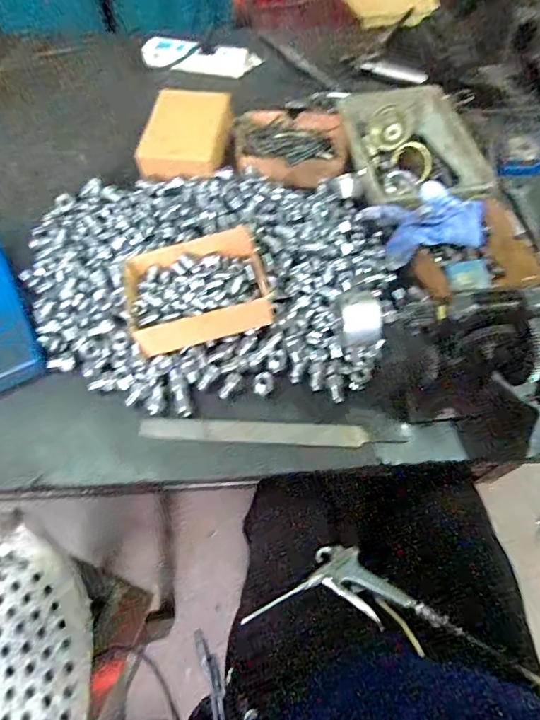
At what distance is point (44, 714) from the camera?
0.408 metres

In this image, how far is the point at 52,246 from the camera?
24.38 inches

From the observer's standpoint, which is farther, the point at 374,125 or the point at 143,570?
the point at 143,570

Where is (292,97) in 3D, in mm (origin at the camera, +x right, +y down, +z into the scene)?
(45, -516, 842)

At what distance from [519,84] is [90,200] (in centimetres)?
82.5

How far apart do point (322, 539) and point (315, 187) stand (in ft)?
1.727

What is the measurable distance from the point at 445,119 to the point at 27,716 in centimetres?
93.8

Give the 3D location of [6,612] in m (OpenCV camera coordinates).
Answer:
(-0.281, 0.268, 0.455)

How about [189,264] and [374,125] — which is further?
[374,125]

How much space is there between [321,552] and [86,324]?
42.7cm

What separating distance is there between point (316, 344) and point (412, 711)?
405 millimetres

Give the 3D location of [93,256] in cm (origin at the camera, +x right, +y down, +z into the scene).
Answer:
(-23.9, -14.0, 58.0)

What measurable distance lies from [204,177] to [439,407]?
48.1 cm

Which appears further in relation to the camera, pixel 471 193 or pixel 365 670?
pixel 471 193

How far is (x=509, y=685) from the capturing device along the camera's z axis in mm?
443

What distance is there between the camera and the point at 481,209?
0.598 m

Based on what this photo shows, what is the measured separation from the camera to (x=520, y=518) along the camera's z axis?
3.442ft

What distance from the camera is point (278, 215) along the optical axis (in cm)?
61.7

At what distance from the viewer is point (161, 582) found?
92.8 centimetres

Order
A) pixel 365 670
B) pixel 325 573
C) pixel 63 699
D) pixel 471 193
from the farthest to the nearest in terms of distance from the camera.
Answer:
1. pixel 471 193
2. pixel 325 573
3. pixel 365 670
4. pixel 63 699

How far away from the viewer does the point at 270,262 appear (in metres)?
0.578

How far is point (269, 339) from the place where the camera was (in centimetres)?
52.1

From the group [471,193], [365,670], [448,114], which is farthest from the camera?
[448,114]
